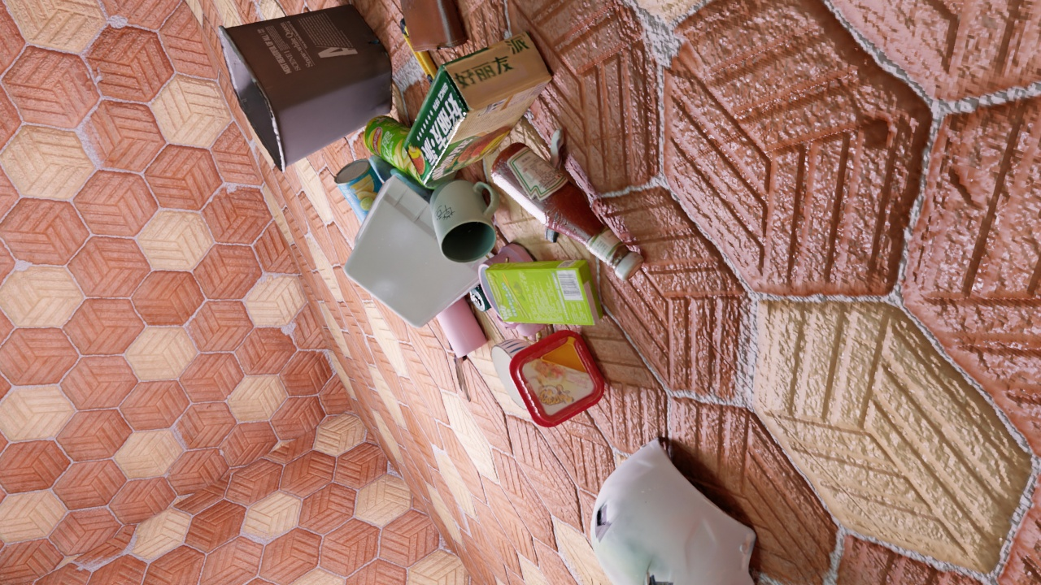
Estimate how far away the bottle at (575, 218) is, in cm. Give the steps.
Edge pixels: (500, 150), (634, 273)
Actual size across the line of sight ~ 20.7 cm
Apparent size = sqrt((634 - 500)**2 + (273 - 150)**2) = 182 px
Focal length ~ 750 px
Depth = focal length * actual size / apparent size = 750 * 20.7 / 182 = 85.3 cm
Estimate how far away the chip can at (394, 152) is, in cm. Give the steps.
Edge pixels: (366, 125), (453, 179)
Actual size across the line of sight ~ 16.6 cm
Apparent size = sqrt((453 - 366)**2 + (179 - 125)**2) = 102 px
Depth = focal length * actual size / apparent size = 750 * 16.6 / 102 = 122.1 cm
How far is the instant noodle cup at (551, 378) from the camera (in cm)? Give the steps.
Edge pixels: (538, 341), (576, 414)
Actual size across the line of sight ~ 12.0 cm
Apparent size = sqrt((576 - 538)**2 + (414 - 341)**2) = 82 px
Depth = focal length * actual size / apparent size = 750 * 12.0 / 82 = 109.8 cm
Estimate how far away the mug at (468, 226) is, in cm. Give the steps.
Edge pixels: (463, 179), (463, 263)
Actual size across the line of sight ~ 12.2 cm
Apparent size = 263 - 179 = 84 px
Depth = focal length * actual size / apparent size = 750 * 12.2 / 84 = 108.9 cm
